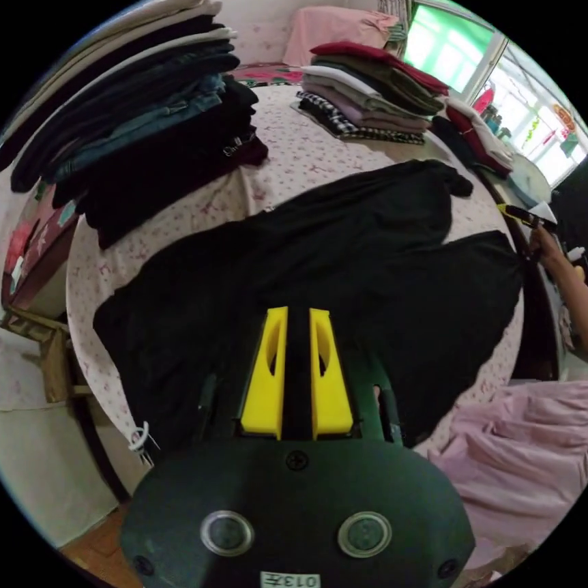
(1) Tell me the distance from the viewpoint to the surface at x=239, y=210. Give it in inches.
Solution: Its depth is about 12.8 in.
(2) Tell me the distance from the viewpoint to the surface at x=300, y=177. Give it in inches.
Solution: Its depth is about 14.3 in.
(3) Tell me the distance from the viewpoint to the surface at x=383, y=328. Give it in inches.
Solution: Its depth is about 10.3 in.
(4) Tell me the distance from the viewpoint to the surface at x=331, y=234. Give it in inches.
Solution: Its depth is about 11.9 in.
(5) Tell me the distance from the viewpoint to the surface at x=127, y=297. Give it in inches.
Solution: Its depth is about 9.0 in.
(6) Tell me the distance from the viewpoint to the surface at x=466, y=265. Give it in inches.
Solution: Its depth is about 12.3 in.
